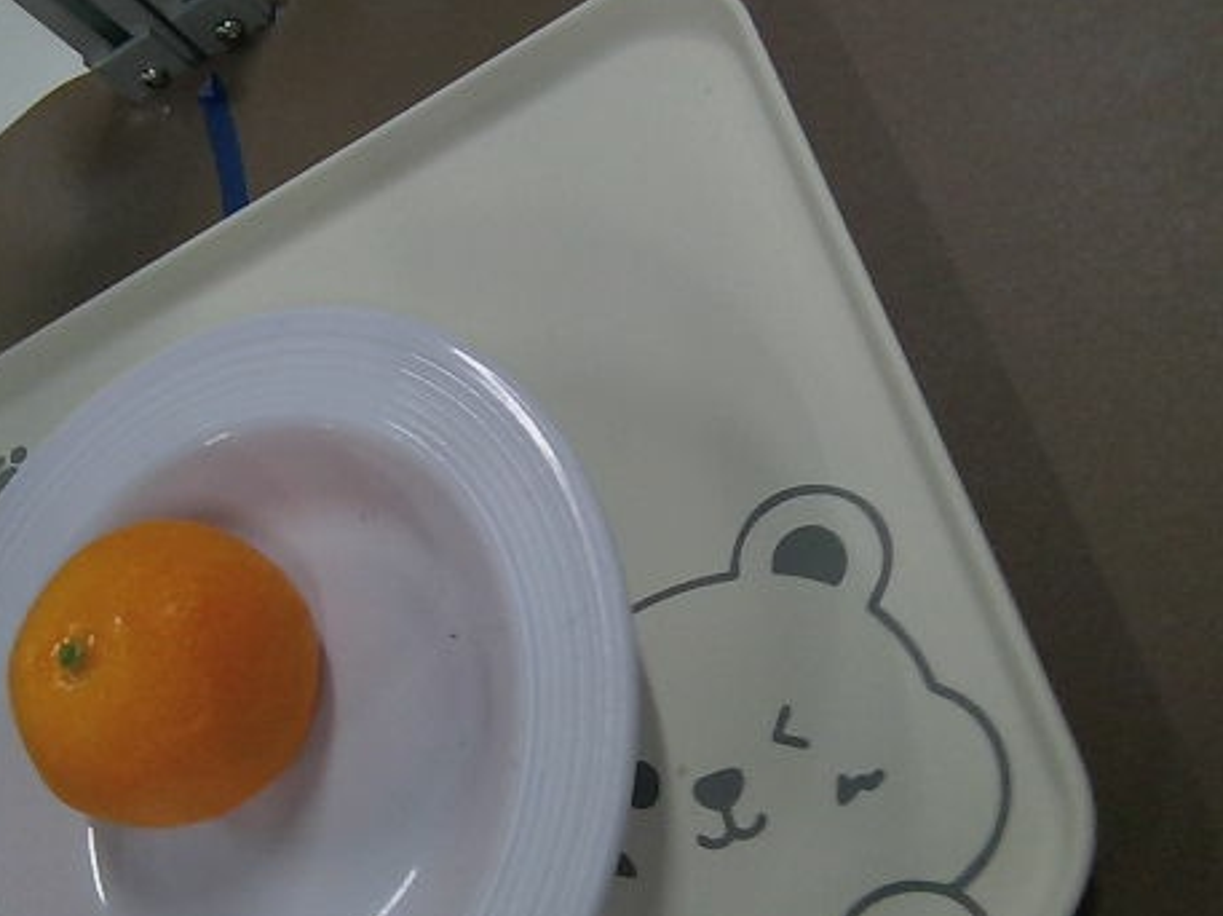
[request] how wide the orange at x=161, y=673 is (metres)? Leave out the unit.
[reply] 0.067
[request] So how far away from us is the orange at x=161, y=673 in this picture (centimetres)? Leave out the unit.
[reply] 25.5
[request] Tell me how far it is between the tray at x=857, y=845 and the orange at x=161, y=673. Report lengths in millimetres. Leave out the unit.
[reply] 148
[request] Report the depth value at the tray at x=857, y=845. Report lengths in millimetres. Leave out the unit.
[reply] 253
